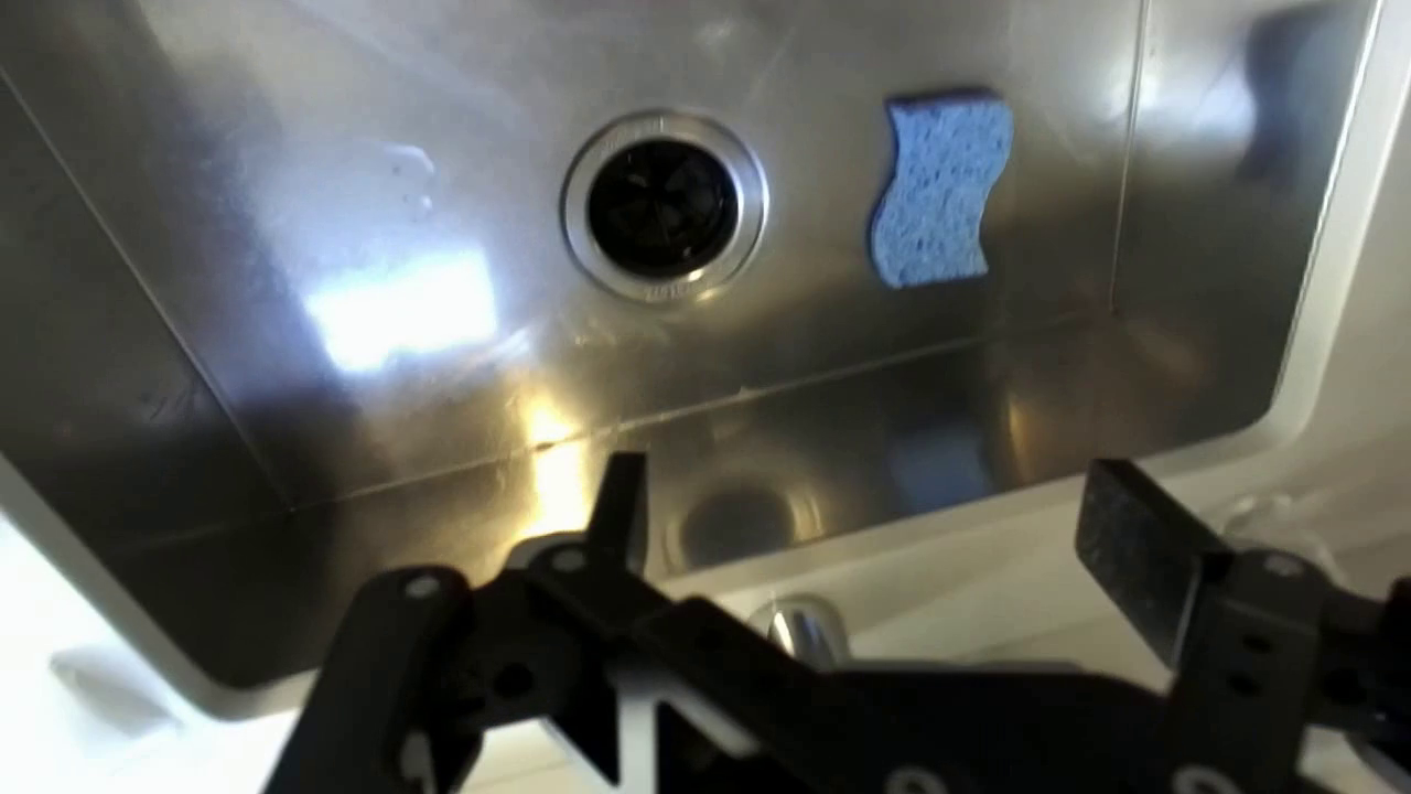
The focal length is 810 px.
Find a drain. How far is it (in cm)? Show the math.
Location: (664, 194)
Opposite edges: (563, 207), (764, 207)
Span in the image = 764 − 563 = 201 px
Real span ≈ 11.6 cm
Depth = focal length × real span ÷ span in the image = 810 × 11.6 ÷ 201 = 46.7 cm
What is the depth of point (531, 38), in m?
0.402
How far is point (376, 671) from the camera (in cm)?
9.2
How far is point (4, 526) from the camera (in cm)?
31.5
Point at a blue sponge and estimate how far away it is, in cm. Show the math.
Location: (952, 125)
Opposite edges: (927, 284), (954, 94)
Span in the image = √((954 − 927)² + (284 − 94)²) = 192 px
Real span ≈ 11.0 cm
Depth = focal length × real span ÷ span in the image = 810 × 11.0 ÷ 192 = 46.4 cm
